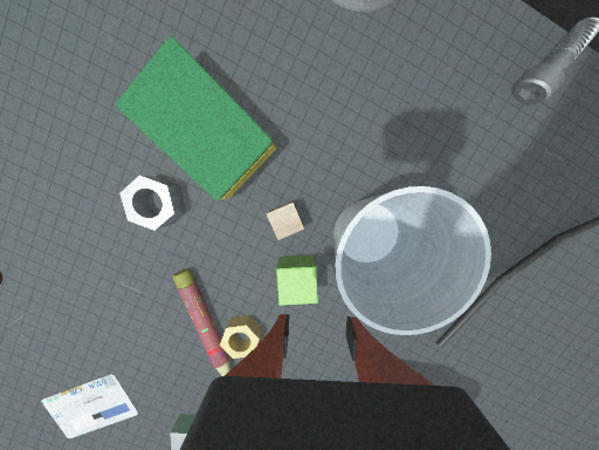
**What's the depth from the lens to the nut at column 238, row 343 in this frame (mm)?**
220 mm

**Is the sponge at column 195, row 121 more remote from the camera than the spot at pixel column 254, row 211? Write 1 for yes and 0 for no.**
0

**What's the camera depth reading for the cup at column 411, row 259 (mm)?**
182 mm

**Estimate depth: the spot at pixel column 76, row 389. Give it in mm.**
234 mm

